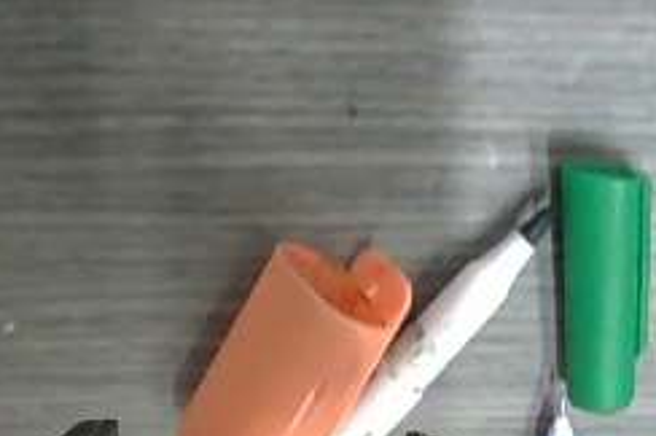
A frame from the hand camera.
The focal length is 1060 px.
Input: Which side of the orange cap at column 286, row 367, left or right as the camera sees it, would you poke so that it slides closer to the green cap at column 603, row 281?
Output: left
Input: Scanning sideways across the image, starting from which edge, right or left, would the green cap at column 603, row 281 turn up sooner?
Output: right
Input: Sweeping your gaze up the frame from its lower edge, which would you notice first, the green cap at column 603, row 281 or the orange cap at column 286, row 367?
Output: the orange cap
